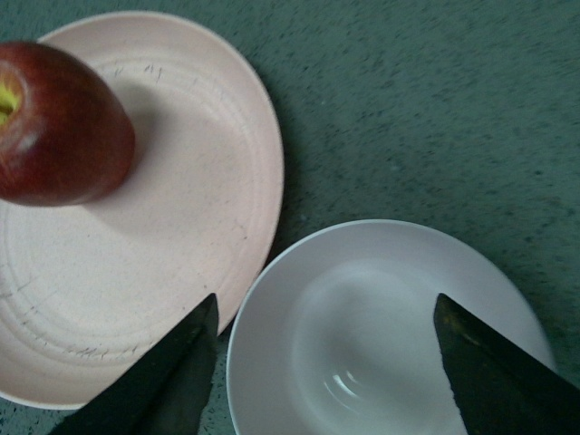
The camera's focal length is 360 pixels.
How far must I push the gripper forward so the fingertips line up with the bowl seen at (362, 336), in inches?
Roughly 2.0 inches ahead of the tips.
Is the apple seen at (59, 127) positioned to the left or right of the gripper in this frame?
Left, that's it.
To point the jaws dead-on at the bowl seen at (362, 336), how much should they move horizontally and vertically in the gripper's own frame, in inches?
The alignment correction needed for the bowl seen at (362, 336) in the gripper frame is 1.1 inches right and 2.7 inches down.
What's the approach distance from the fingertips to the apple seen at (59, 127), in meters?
I'd say 0.084 meters.
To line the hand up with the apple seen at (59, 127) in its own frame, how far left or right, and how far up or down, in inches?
The gripper should go 4.4 inches left and 1.0 inches up.
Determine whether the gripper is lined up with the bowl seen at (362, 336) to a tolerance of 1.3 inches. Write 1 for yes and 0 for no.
0
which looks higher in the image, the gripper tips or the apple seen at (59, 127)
In the image, the apple seen at (59, 127) appears higher than the gripper tips.
